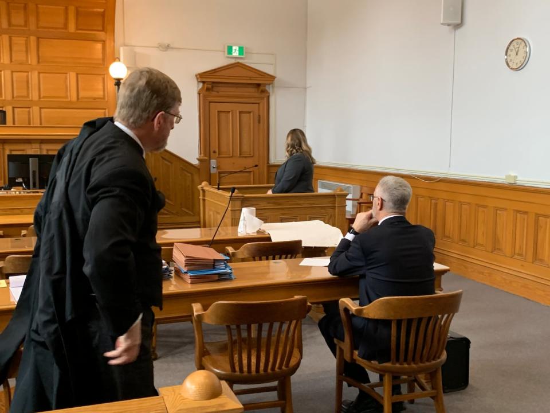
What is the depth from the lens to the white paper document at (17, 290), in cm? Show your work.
Opposite edges: (24, 274), (15, 303)
Real size across the line of sight ≈ 14.2 cm
Size in pixels = √((24 − 15)² + (303 − 274)²) = 30 px
Focal length ≈ 540 px
Depth = focal length × real size / size in pixels = 540 × 14.2 / 30 = 255.6 cm
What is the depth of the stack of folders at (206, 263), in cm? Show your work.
Opposite edges: (172, 259), (229, 259)
Real size across the line of sight ≈ 29.3 cm
Size in pixels = 229 − 172 = 57 px
Depth = focal length × real size / size in pixels = 540 × 29.3 / 57 = 277.6 cm
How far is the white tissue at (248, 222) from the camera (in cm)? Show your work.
Opposite edges: (250, 207), (250, 234)
Real size across the line of sight ≈ 21.5 cm
Size in pixels = 234 − 207 = 27 px
Depth = focal length × real size / size in pixels = 540 × 21.5 / 27 = 430.0 cm
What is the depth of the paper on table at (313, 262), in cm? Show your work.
Opposite edges: (300, 262), (329, 262)
Real size across the line of sight ≈ 17.7 cm
Size in pixels = 329 − 300 = 29 px
Depth = focal length × real size / size in pixels = 540 × 17.7 / 29 = 329.6 cm
